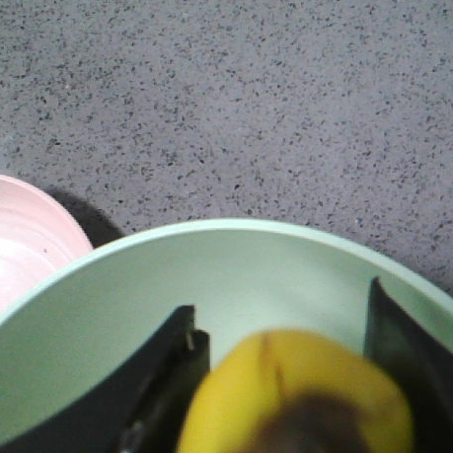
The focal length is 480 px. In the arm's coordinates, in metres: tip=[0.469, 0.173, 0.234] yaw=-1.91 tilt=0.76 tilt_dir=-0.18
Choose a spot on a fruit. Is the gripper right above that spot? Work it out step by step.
Fruit: pixel (297, 395)
Going straight down, the gripper lands at: (286, 338)
Gap right in the image ~ 0.007 m
Gap up in the image ~ -0.013 m
Image right, in the arm's axes = (cos(yaw), sin(yaw)) = (cos(-1.91), sin(-1.91)) = (-0.333, -0.943)
Image up, in the arm's axes = (-sin(yaw), cos(yaw)) = (0.943, -0.333)
Move = gap right * image right + gap up * image up = 0.007 * (-0.333, -0.943) + (-0.013) * (0.943, -0.333) = (-0.015, -0.002) m
Goal = tip + move = (0.469, 0.173) + (-0.015, -0.002) = (0.454, 0.171) m
Distance to move = sqrt((-0.015)**2 + (-0.002)**2) = 0.015 m
Lined up (within 0.02 m)? 0.015 < 0.02, so yes
